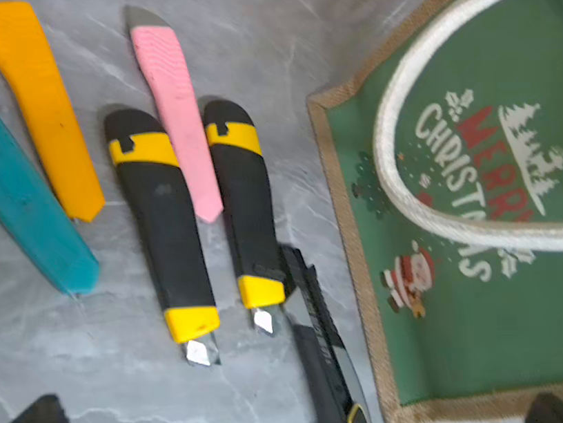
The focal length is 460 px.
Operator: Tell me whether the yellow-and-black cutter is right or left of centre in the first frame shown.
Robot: Left
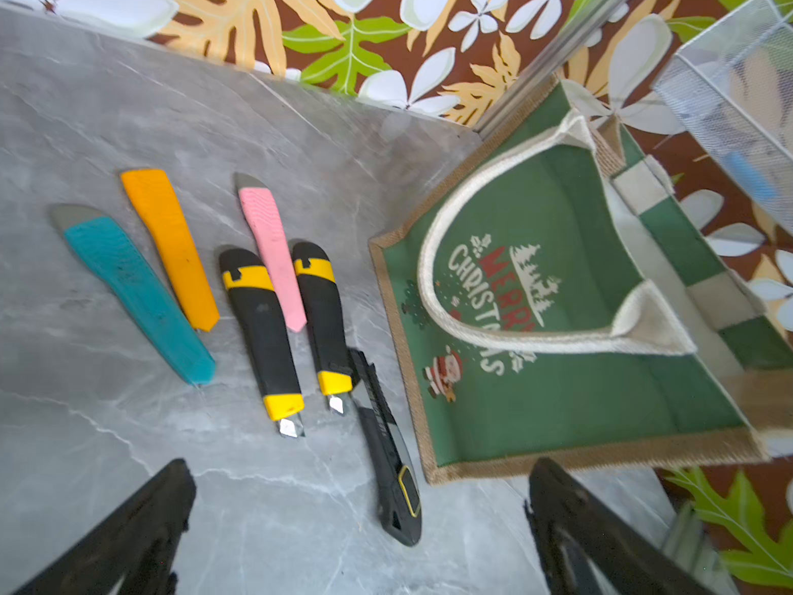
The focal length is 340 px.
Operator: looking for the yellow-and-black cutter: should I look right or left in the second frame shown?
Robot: Left
